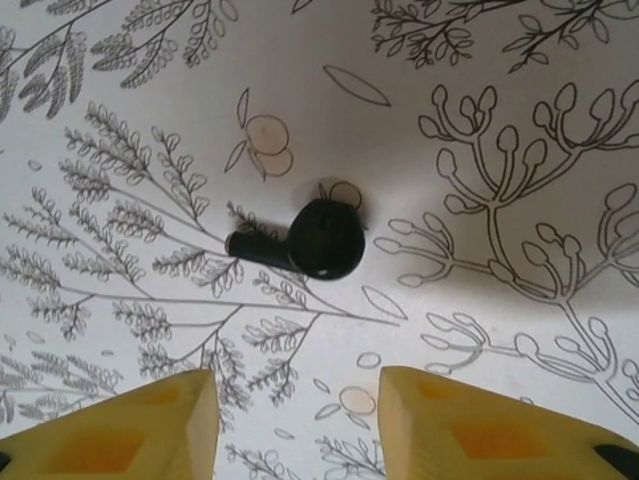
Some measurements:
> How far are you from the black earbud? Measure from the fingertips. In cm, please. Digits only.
2.7
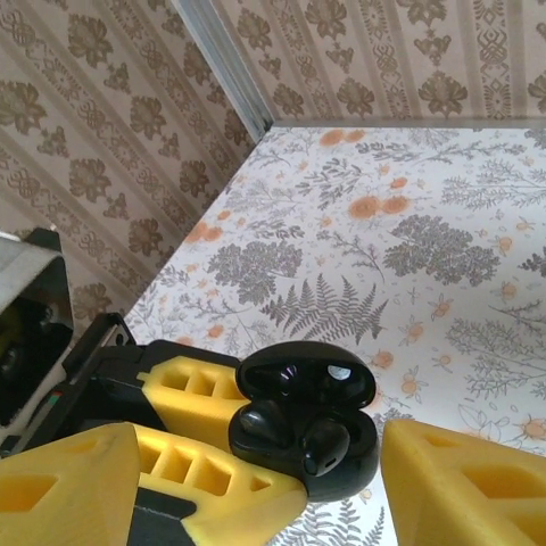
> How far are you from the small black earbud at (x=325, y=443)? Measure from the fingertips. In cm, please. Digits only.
3.9
